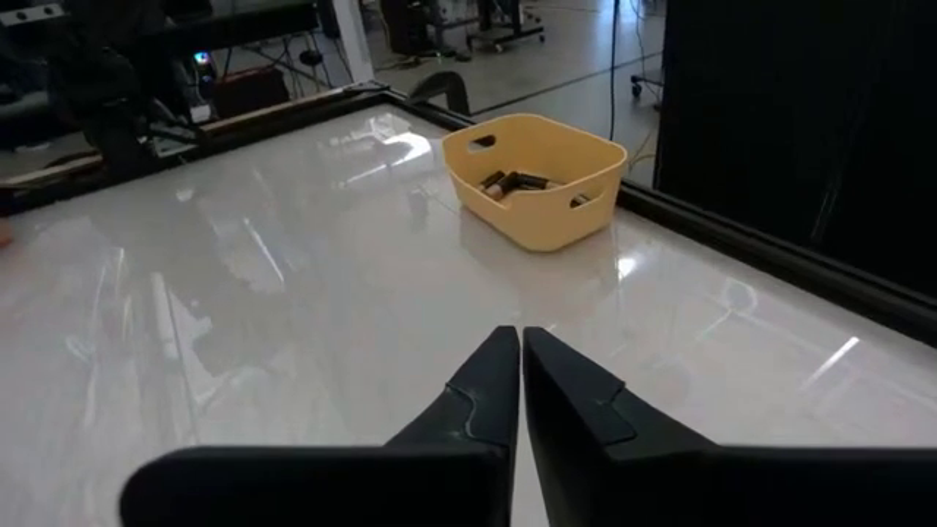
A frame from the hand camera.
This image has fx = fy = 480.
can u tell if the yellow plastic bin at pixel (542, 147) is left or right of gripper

right

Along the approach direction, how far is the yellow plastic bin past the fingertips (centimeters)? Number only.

37.8

